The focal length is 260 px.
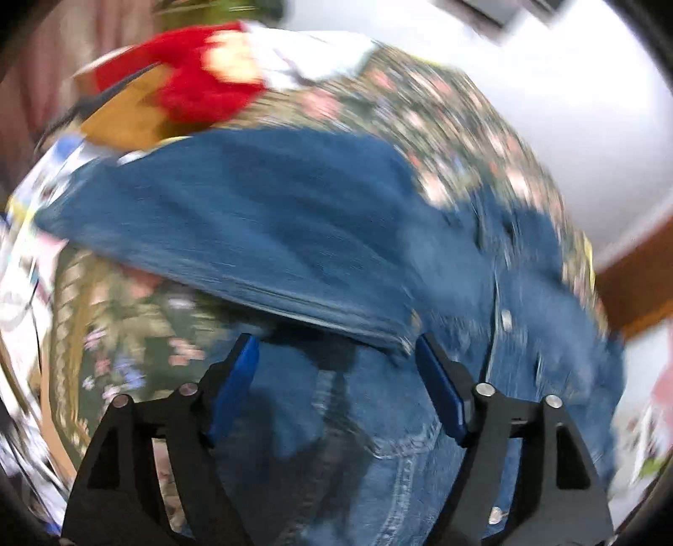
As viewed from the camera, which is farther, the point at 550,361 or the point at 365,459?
the point at 550,361

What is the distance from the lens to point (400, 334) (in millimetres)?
194

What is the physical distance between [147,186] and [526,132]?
172.2 centimetres

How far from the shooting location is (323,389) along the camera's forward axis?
0.17 meters

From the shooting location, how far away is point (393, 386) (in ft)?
0.63

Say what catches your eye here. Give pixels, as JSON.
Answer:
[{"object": "wooden board", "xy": [126, 114]}]

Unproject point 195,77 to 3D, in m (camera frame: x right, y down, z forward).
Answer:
(-0.198, -0.271, 0.245)

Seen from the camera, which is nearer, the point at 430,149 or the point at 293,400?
the point at 293,400

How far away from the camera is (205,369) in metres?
0.14

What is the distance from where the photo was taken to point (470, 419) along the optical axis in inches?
2.42

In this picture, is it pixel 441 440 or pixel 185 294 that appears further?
pixel 441 440

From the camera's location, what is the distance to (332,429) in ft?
0.50

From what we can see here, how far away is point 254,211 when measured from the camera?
0.550 ft

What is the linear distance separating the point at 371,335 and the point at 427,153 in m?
0.29

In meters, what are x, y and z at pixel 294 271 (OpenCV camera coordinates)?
(-0.027, 0.001, 0.165)

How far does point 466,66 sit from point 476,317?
137.9cm

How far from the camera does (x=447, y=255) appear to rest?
0.25 m

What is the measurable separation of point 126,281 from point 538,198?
0.55m
